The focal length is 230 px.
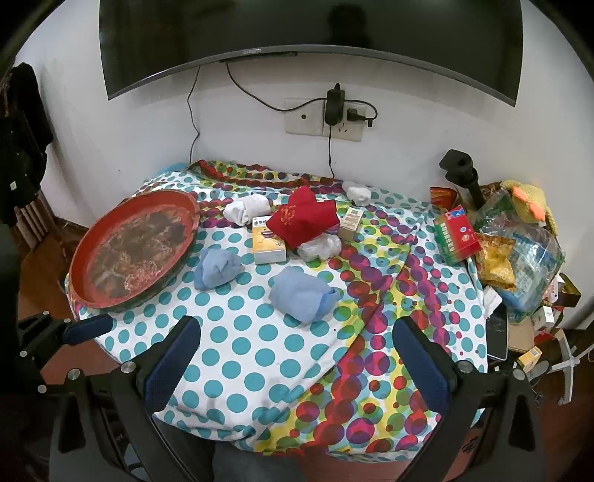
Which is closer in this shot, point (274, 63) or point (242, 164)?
point (274, 63)

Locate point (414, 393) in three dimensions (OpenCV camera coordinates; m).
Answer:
(0.147, 0.177, 0.216)

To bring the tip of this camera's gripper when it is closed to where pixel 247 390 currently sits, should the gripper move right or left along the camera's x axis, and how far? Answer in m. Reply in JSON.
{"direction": "left", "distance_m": 0.059}

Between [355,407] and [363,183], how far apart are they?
1.548 ft

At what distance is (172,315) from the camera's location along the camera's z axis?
11.66 inches

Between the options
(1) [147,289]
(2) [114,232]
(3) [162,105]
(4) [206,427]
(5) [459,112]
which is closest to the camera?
(4) [206,427]

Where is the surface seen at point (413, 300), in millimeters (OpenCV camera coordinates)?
(178, 75, 311)

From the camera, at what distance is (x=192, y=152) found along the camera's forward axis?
578 millimetres

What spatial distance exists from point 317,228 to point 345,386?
0.214m

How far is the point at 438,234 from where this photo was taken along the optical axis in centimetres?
38.5

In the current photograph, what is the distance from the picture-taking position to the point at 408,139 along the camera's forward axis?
0.408 metres

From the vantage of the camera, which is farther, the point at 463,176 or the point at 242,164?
the point at 242,164

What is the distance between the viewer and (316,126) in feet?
1.466

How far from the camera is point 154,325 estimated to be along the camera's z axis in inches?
11.11

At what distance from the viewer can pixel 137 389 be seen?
0.177 ft

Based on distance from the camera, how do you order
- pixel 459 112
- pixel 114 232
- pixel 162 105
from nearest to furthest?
pixel 459 112 < pixel 114 232 < pixel 162 105

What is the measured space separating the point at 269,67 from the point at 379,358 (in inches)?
22.29

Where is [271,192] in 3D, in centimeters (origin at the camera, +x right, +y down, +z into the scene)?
(-5.4, -12.9, 49.2)

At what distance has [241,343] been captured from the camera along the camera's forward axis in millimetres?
274

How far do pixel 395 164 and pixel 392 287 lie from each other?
297mm

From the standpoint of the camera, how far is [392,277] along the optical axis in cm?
31.9

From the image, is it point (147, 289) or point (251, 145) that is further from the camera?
point (251, 145)

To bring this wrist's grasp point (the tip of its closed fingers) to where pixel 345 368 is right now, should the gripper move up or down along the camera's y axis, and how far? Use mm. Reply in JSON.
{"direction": "down", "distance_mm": 107}

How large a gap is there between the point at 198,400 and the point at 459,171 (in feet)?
1.849

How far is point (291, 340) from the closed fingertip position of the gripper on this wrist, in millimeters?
168

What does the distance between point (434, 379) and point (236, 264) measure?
30.1 cm

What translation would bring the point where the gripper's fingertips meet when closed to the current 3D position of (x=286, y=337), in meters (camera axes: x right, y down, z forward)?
(-0.015, 0.075, 0.151)
